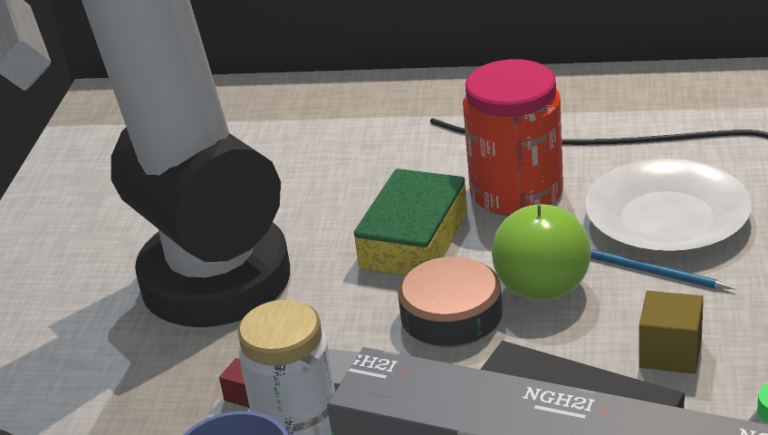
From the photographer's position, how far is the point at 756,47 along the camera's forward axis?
1468mm

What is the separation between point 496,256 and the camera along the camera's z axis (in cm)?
113.8

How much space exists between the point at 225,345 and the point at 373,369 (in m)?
0.35

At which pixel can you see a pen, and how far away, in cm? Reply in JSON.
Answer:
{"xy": [658, 270], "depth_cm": 116.7}

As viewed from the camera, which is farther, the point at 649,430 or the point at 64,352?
the point at 64,352

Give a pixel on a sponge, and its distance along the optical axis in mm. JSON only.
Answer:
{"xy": [410, 221], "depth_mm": 1204}

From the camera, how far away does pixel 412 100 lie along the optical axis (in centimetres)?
146.0

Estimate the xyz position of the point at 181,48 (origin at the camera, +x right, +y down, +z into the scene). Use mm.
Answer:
(-155, -130, 1059)

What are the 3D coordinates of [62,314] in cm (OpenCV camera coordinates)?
(-28.2, 8.6, 121.2)

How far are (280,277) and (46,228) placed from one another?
27.5 cm

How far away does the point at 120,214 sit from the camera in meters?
1.34

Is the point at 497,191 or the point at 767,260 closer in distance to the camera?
the point at 767,260

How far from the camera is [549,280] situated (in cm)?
111.7

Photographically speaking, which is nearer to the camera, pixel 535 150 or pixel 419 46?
pixel 535 150

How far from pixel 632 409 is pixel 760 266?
17.29 inches

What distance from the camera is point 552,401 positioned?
783mm

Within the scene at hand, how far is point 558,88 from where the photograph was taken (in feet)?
4.75

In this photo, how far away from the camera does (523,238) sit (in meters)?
1.12

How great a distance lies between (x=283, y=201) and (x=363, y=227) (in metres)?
0.14
